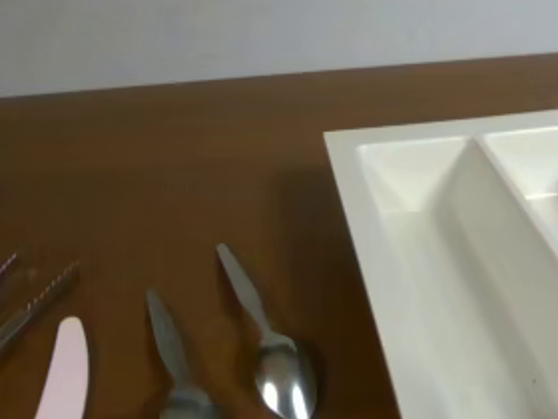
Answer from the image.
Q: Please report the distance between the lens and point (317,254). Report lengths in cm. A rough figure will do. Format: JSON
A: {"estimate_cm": 39}
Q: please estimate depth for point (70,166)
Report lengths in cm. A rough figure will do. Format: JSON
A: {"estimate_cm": 50}
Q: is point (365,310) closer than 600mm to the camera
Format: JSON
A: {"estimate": true}
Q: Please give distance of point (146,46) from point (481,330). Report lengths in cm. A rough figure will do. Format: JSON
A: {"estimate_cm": 40}
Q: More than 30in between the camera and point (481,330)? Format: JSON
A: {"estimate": false}
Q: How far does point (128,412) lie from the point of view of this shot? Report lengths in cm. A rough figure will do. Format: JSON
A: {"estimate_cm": 31}
